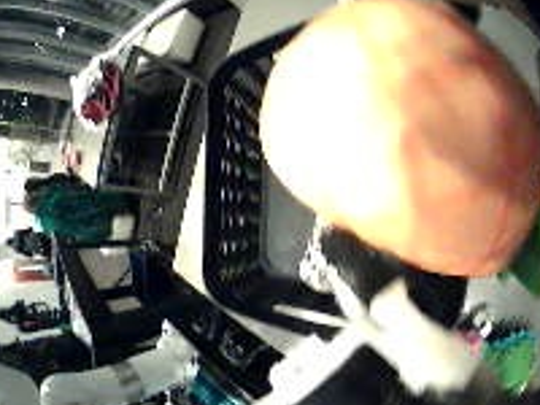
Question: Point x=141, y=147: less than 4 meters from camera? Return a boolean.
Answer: True

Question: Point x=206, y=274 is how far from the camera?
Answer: Approximately 0.26 meters

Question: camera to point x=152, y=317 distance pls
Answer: Approximately 0.55 meters

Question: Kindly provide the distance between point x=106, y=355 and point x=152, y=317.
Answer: Approximately 0.21 meters

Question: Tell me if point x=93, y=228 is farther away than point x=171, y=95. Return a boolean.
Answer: False

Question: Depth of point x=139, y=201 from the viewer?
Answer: Approximately 1.80 meters

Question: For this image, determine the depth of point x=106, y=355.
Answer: Approximately 0.39 meters

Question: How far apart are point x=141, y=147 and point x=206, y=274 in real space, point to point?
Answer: Approximately 2.15 meters

